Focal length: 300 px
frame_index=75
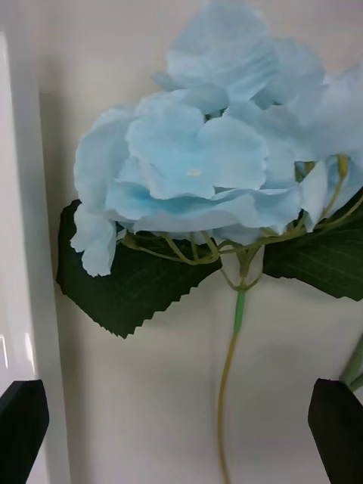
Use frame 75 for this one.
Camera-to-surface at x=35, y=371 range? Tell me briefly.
6.2 inches from the camera.
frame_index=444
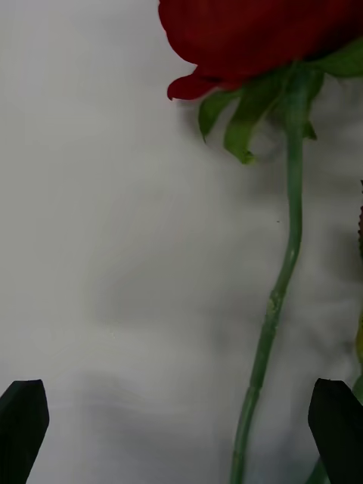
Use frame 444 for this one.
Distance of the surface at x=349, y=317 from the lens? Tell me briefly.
It's roughly 5.0 inches from the lens.
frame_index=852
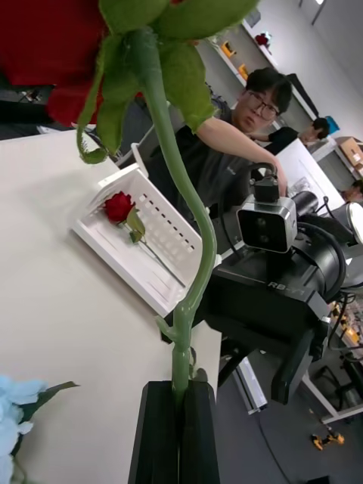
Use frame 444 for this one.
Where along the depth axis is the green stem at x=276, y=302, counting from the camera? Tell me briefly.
Around 5.1 inches.
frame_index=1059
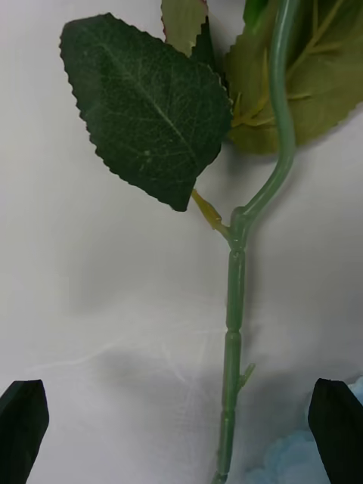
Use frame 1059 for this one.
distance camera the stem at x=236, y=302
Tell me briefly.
Around 4.4 inches.
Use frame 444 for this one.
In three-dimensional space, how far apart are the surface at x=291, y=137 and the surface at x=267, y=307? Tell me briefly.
Looks like 2.9 inches.
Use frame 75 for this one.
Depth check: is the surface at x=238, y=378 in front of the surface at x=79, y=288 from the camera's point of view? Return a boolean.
false
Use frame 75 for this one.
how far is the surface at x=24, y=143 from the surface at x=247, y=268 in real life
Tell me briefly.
Best guess: 5.5 inches.
